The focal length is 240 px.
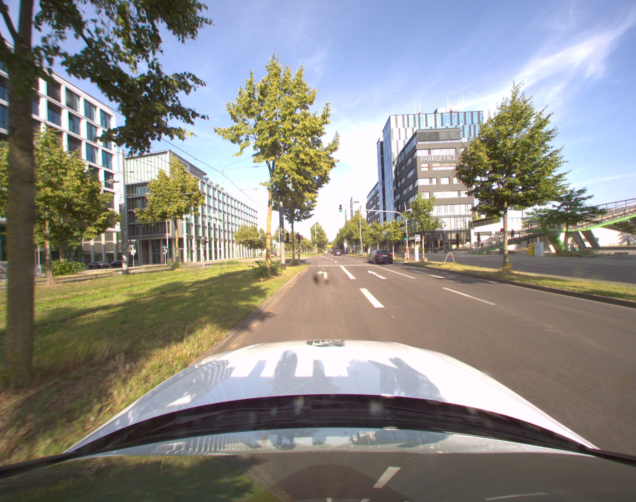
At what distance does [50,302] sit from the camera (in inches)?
297

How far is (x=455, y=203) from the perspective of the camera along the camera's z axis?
5474 cm

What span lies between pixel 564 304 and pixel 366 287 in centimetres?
550

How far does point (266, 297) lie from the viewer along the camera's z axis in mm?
6799

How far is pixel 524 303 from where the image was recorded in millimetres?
6410

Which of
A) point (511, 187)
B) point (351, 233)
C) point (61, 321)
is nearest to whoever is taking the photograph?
point (61, 321)

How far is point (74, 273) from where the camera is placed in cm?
2257

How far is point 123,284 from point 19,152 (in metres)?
13.0

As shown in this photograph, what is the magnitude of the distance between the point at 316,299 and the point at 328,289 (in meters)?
1.82

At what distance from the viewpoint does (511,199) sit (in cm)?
1171

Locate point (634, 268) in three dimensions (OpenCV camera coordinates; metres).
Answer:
(17.39, 1.04, 13.28)

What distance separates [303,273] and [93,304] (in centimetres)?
996

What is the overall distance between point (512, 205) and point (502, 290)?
6479 mm

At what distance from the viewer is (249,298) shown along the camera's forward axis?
6868mm

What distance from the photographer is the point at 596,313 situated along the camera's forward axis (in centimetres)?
534

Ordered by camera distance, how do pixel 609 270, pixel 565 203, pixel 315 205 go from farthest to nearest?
1. pixel 565 203
2. pixel 315 205
3. pixel 609 270

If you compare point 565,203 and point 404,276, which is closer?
point 404,276

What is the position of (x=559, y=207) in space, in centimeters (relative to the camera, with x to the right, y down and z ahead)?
(2482, -438, 2494)

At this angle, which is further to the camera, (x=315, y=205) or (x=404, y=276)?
(x=315, y=205)

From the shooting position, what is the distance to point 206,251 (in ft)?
246

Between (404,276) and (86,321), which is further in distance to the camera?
(404,276)

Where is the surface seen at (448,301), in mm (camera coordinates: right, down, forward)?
(3567, 1448, 6756)

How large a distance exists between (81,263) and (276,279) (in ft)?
81.0
